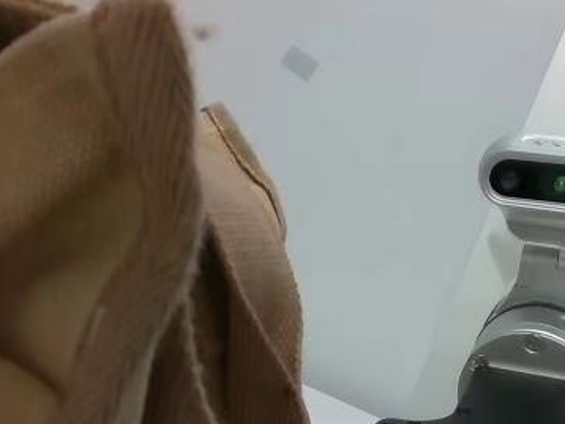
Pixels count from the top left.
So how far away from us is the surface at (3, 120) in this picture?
Maybe 12.7 centimetres.
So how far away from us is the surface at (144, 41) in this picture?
Maybe 11.6 centimetres.
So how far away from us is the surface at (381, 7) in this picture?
Maybe 80.6 centimetres.
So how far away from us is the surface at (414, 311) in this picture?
Maybe 81.4 centimetres.
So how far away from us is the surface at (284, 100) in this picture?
Maybe 83.1 centimetres.
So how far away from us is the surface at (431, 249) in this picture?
Maybe 80.6 centimetres.
